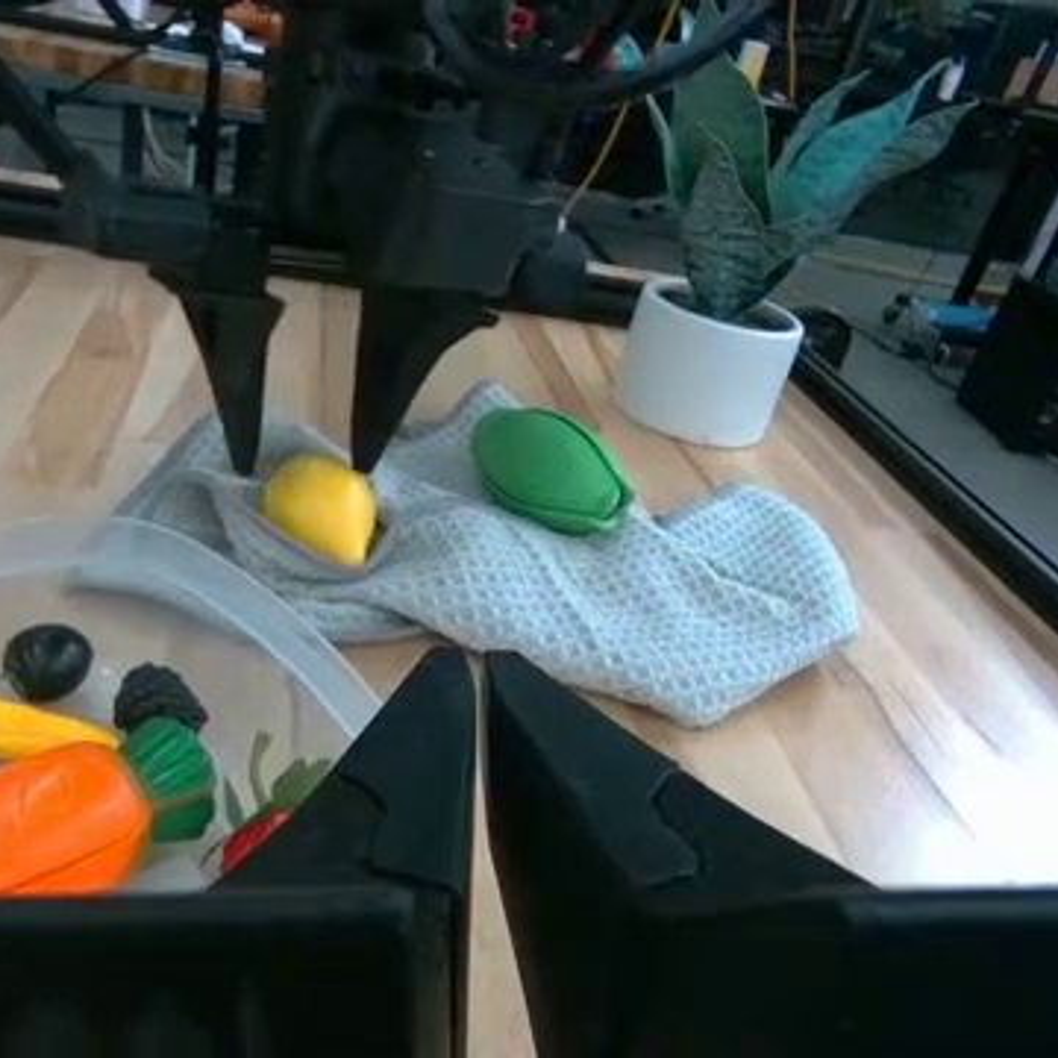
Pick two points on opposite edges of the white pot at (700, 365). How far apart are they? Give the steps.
Physical size ≈ 9.5 cm
Opposite edges: (627, 346), (784, 386)
Size in the image = √((784 − 627)² + (386 − 346)²) = 162 px
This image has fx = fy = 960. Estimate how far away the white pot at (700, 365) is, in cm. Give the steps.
Distance from the camera = focal length × physical size ÷ size in the image = 960 × 9.5 ÷ 162 = 56.3 cm
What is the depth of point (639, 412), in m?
0.591
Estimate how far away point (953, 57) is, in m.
3.719
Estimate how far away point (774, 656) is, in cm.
37.1
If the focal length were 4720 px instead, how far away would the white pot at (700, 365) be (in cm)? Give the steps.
Distance from the camera = focal length × physical size ÷ size in the image = 4720 × 9.5 ÷ 162 = 276.8 cm
